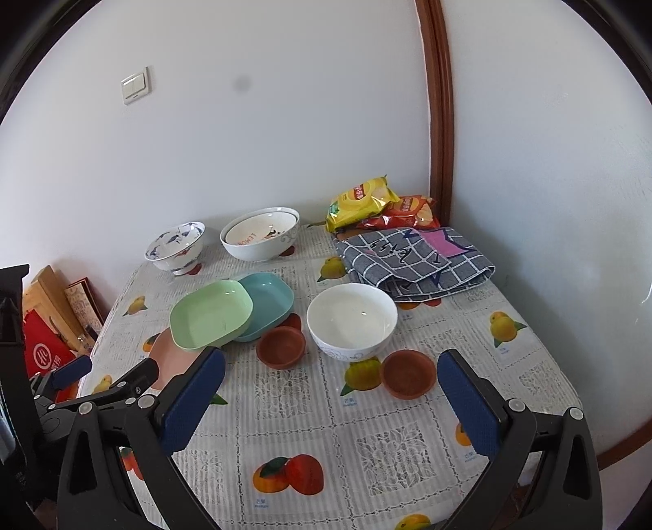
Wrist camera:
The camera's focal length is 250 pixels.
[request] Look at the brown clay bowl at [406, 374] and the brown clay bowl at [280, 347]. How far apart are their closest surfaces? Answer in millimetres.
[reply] 112
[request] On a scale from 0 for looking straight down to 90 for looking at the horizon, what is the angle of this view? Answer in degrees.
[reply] 54
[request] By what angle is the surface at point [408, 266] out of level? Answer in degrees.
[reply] 5
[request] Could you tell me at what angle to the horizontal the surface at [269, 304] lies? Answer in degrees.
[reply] 4
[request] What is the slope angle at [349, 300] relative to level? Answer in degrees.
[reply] 44
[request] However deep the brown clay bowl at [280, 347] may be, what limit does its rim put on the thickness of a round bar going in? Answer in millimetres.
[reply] 62
